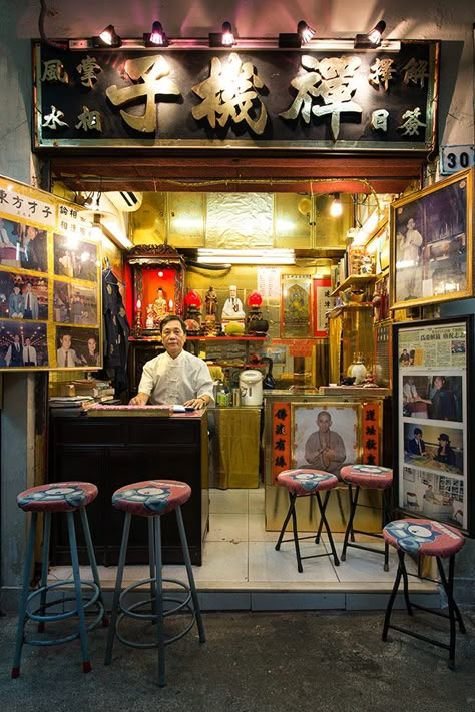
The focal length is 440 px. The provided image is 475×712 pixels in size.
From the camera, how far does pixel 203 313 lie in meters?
7.03

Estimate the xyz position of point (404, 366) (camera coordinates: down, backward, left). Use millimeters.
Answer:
(73, -3191, -1222)

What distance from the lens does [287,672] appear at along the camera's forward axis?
2.40 meters

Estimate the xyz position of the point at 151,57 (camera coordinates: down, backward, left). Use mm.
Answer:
(-2184, -3188, 627)

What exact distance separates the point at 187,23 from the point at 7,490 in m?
3.70

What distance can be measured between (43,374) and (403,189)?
3.33 meters

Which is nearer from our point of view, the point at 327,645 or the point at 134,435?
the point at 327,645

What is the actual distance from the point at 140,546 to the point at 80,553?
18.9 inches

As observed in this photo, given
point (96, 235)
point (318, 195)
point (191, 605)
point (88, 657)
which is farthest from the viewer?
point (318, 195)

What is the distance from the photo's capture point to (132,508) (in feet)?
8.08

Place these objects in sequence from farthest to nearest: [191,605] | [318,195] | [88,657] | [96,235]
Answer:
[318,195] > [96,235] > [191,605] > [88,657]

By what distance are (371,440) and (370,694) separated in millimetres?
2054

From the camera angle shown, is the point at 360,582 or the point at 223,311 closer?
the point at 360,582

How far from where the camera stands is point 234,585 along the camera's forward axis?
10.0ft

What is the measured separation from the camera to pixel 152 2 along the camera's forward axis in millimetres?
3277

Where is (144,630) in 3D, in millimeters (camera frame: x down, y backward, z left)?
(1760, -2793, 594)

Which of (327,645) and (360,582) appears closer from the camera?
(327,645)

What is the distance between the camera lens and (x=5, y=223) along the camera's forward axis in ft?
9.85

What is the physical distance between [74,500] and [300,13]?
375 centimetres

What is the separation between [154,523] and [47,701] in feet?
3.19

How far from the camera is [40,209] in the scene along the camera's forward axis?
10.6ft

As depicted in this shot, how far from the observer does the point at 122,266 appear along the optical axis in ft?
21.6

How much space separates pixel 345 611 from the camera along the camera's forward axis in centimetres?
300
